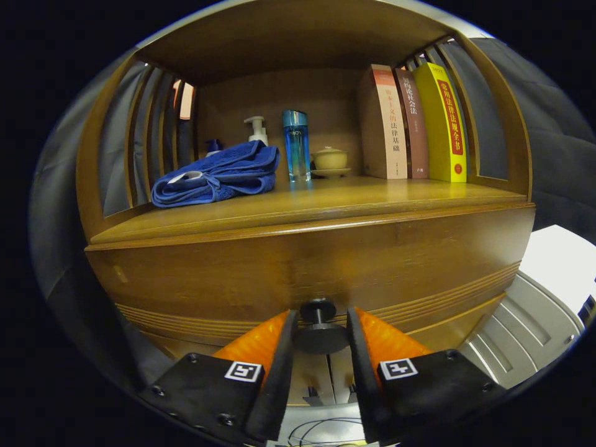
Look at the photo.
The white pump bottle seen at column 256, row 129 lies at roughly 0.439 m from the camera.
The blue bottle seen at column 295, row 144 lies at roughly 0.429 m from the camera.
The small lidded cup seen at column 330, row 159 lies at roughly 0.402 m from the camera.
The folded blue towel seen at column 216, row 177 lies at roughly 0.241 m from the camera.
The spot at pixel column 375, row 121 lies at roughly 0.330 m from the camera.
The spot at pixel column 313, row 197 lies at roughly 0.195 m from the camera.
